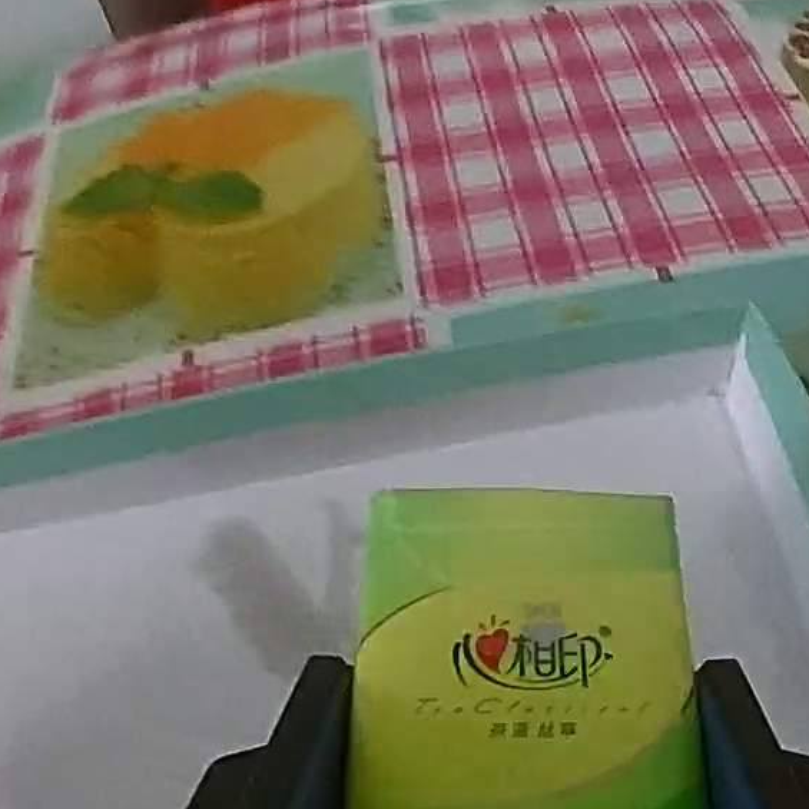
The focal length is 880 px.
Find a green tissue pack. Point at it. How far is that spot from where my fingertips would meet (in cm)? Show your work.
Where the fingertips would meet: at (519, 689), depth ~ 12.9 cm
Green tissue pack: at (523, 706), depth ~ 10.6 cm
Ahead = object depth - fingertip depth = 10.6 - 12.9 = -2.3 cm
Right of the fingertips ~ 0.0 cm
Down from the fingertips ~ -0.4 cm
Straight-line distance = sqrt(ahead**2 + right**2 + down**2) = sqrt((-2.3)**2 + 0.0**2 + (-0.4)**2) = 2.3 cm
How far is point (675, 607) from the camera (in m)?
0.12
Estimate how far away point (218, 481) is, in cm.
19.0
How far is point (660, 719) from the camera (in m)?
0.10
